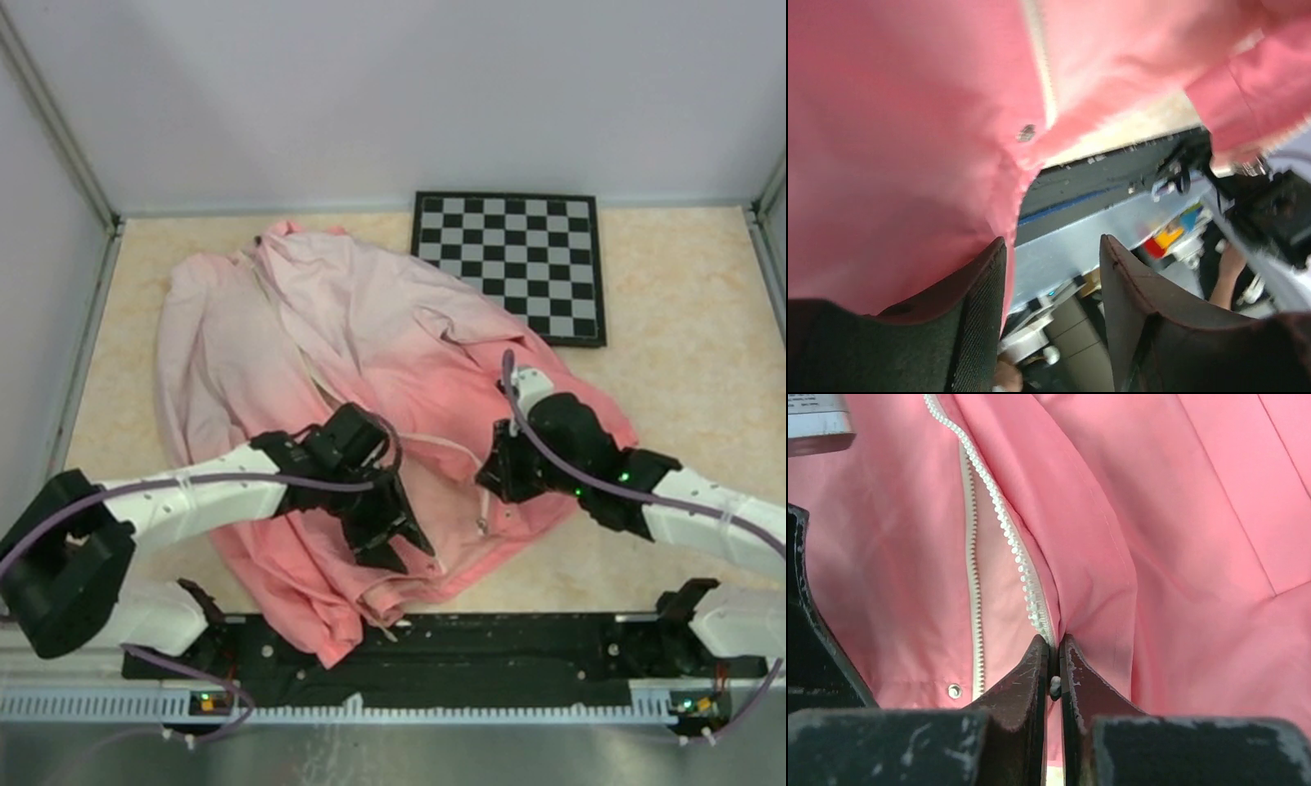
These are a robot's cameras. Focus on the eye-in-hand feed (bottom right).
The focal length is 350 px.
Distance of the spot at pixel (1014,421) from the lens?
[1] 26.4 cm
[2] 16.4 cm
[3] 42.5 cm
2
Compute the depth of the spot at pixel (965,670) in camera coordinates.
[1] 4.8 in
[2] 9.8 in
2
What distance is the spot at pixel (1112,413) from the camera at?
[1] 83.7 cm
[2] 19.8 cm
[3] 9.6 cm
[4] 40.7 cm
2
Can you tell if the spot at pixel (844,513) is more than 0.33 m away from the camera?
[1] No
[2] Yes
1
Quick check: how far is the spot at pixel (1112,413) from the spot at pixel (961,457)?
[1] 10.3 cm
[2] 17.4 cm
1
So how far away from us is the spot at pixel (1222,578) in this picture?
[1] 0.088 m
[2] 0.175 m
2
